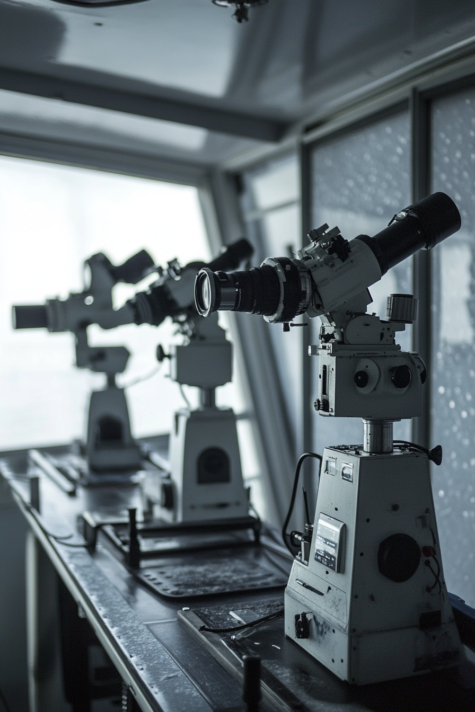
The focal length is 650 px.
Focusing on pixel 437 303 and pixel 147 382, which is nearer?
pixel 437 303

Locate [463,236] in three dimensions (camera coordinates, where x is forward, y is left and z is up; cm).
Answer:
(244, -84, 45)

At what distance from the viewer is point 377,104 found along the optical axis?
276 centimetres

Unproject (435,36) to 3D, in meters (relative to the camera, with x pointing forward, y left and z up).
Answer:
(2.26, -0.69, 1.11)

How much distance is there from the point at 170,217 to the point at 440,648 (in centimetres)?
323

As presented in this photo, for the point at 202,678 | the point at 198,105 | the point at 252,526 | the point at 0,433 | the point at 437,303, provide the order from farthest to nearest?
1. the point at 0,433
2. the point at 198,105
3. the point at 437,303
4. the point at 252,526
5. the point at 202,678

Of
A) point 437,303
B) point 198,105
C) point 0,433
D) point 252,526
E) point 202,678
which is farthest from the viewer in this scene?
point 0,433

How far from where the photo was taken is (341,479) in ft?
4.38

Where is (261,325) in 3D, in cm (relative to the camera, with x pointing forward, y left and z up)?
(415, -15, 19)

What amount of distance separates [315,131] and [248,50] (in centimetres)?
83

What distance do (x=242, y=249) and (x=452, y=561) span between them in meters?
1.46

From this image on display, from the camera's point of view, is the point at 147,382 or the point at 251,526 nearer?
the point at 251,526

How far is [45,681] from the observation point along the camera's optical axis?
8.79 ft

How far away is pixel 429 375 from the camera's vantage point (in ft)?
8.57

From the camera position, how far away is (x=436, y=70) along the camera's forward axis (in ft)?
8.02

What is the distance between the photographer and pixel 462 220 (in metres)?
2.45

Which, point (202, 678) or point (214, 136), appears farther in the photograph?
point (214, 136)

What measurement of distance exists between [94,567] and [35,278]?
213cm

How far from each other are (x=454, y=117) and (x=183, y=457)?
5.28 ft

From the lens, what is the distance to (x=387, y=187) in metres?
2.83

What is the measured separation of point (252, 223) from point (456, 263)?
188cm

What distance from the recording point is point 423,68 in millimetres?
2502

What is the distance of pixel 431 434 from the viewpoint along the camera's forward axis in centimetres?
262
